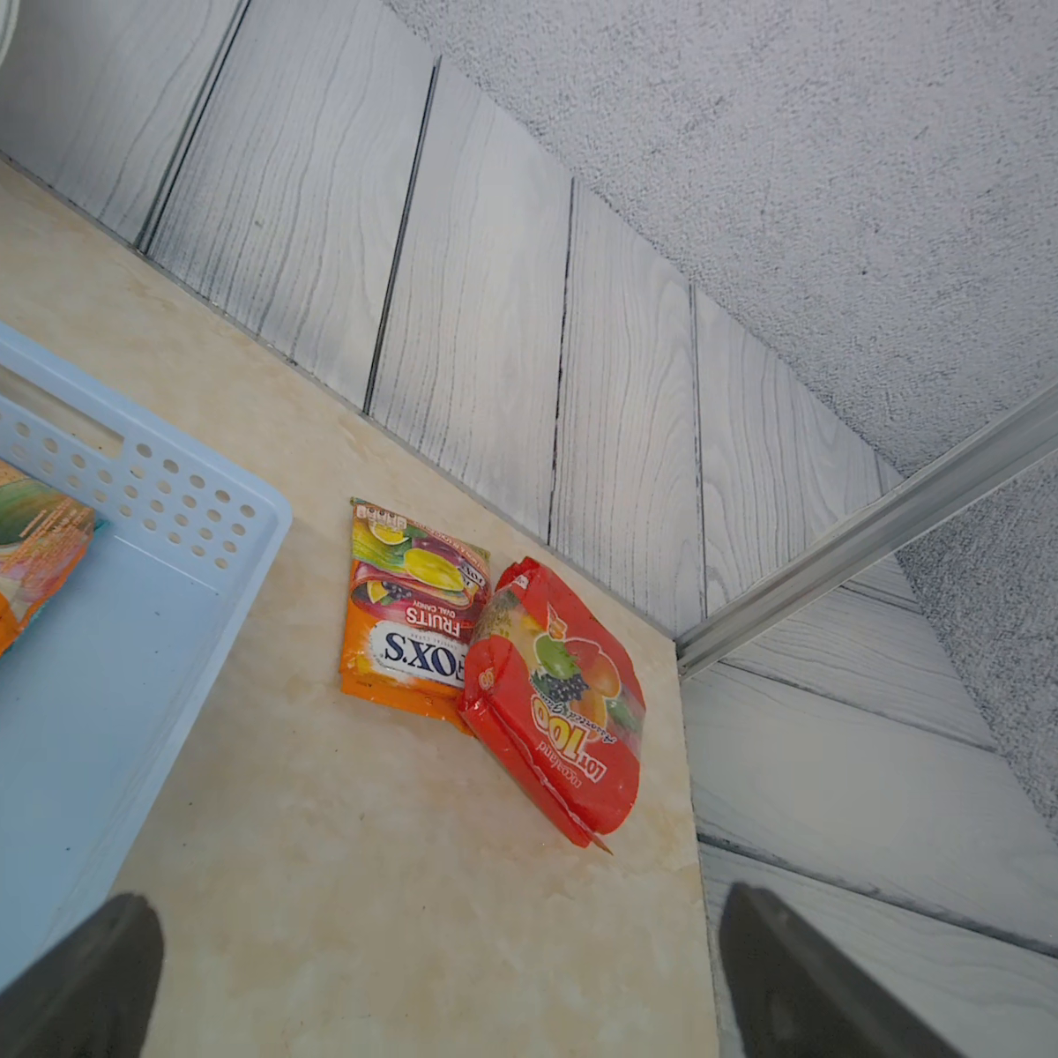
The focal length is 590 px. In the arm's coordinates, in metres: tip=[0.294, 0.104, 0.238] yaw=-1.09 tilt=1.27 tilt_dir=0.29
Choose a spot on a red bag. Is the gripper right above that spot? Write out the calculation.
Red bag: pixel (558, 705)
Spot straight below the gripper: (155, 1052)
Offset right in the picture ≈ 0.188 m
Offset up in the picture ≈ 0.176 m
Picture right, in the arm's axes = (cos(yaw), sin(yaw)) = (cos(-1.09), sin(-1.09)) = (0.462, -0.887)
Picture up, in the arm's axes = (-sin(yaw), cos(yaw)) = (0.887, 0.462)
Move = offset right × picture right + offset up × picture up = 0.188 × (0.462, -0.887) + 0.176 × (0.887, 0.462) = (0.243, -0.085) m
New position = tip + move = (0.294, 0.104) + (0.243, -0.085) = (0.537, 0.019) m
Distance to move = √(0.243² + (-0.085)²) = 0.257 m
Lined up (within 0.02 m)? 0.257 ≥ 0.02, so no
